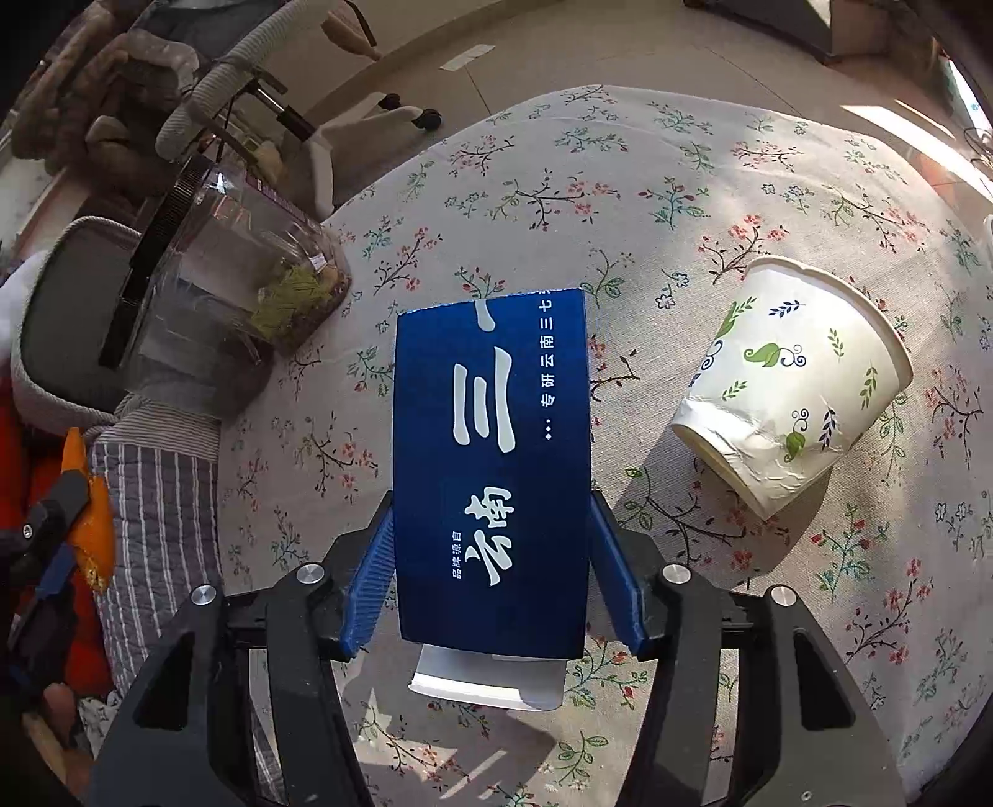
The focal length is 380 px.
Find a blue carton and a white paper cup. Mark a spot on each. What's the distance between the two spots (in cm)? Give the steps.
Blue carton: pixel (491, 393), depth ≈ 10.1 cm
White paper cup: pixel (805, 362), depth ≈ 9.1 cm
Gap across the image ≈ 9.9 cm
Depth gap = 10.1 - 9.1 = 1.0 cm
Total distance = √(gap across the image² + depth gap²) = √(9.9² + 1.0²) = 10.0 cm
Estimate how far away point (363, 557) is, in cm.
8.4
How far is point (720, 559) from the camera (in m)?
0.13
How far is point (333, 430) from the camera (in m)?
0.24
